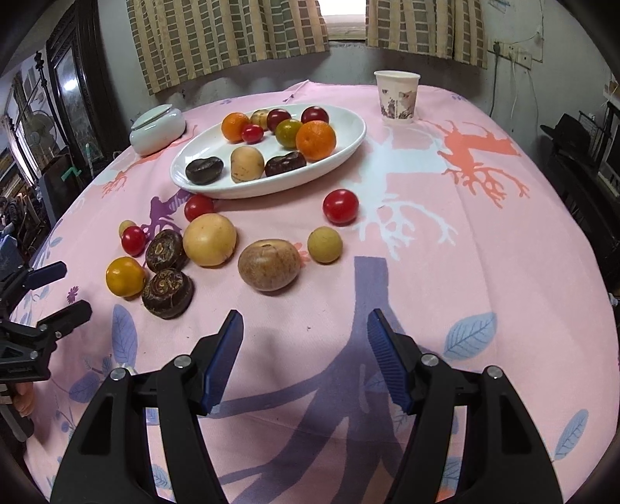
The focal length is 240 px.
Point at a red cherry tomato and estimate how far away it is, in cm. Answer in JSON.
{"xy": [341, 205], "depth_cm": 18.5}
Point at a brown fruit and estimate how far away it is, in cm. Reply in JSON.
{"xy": [267, 264], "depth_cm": 14.4}
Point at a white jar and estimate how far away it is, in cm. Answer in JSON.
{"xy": [158, 126], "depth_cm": 37.5}
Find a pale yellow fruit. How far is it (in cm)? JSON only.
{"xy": [209, 239], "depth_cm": 17.2}
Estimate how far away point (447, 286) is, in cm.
14.2
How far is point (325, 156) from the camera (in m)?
0.242
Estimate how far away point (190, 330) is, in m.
0.152
